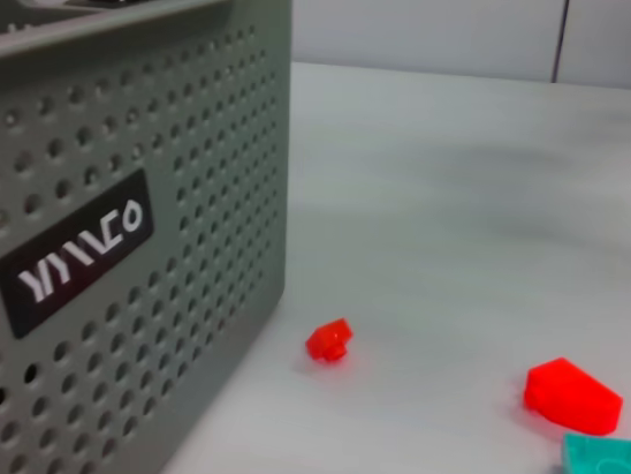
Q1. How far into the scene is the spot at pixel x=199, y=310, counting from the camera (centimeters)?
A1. 24.8 centimeters

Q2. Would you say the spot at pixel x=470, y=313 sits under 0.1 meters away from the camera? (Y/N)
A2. N

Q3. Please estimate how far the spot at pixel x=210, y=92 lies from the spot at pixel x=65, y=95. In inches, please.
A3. 2.8 inches

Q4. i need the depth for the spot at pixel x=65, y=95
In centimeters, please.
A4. 16.8 centimeters

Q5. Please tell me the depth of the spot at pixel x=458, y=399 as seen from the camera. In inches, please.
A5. 11.5 inches

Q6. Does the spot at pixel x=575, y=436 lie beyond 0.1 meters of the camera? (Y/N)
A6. Y

